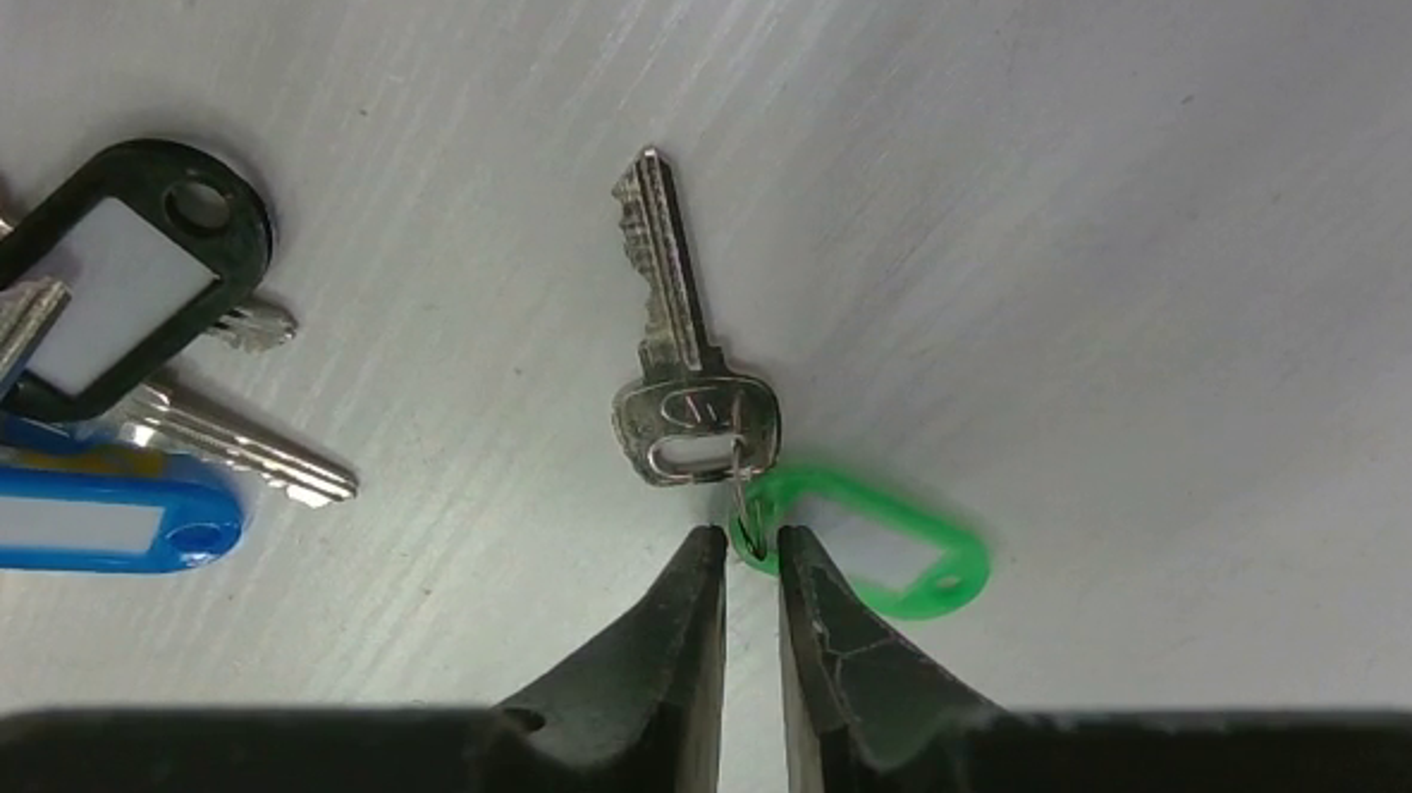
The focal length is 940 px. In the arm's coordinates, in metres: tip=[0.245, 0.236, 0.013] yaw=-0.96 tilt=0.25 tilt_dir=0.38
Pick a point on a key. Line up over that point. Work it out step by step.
Key: at (161, 416)
Spot straight below the gripper: (751, 527)
Error right in the picture ≈ -0.083 m
Error up in the picture ≈ 0.028 m
Picture right, in the arm's axes = (cos(yaw), sin(yaw)) = (cos(-0.96), sin(-0.96)) = (0.574, -0.819)
Picture up, in the arm's axes = (-sin(yaw), cos(yaw)) = (0.819, 0.574)
Move = error right × picture right + error up × picture up = -0.083 × (0.574, -0.819) + 0.028 × (0.819, 0.574) = (-0.025, 0.084) m
Goal = tip + move = (0.245, 0.236) + (-0.025, 0.084) = (0.220, 0.320) m
Length of the move = √((-0.025)² + 0.084²) = 0.088 m
Lined up before moving (within 0.02 m)? 0.088 ≥ 0.02, so no
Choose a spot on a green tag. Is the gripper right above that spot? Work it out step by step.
Green tag: at (947, 584)
Spot straight below the gripper: (751, 527)
Error right in the picture ≈ 0.034 m
Error up in the picture ≈ -0.015 m
Picture right, in the arm's axes = (cos(yaw), sin(yaw)) = (cos(-0.96), sin(-0.96)) = (0.574, -0.819)
Picture up, in the arm's axes = (-sin(yaw), cos(yaw)) = (0.819, 0.574)
Move = error right × picture right + error up × picture up = 0.034 × (0.574, -0.819) + (-0.015) × (0.819, 0.574) = (0.007, -0.036) m
Goal = tip + move = (0.245, 0.236) + (0.007, -0.036) = (0.252, 0.200) m
Length of the move = √(0.007² + (-0.036)²) = 0.037 m
Lined up (within 0.02 m)? 0.037 ≥ 0.02, so no
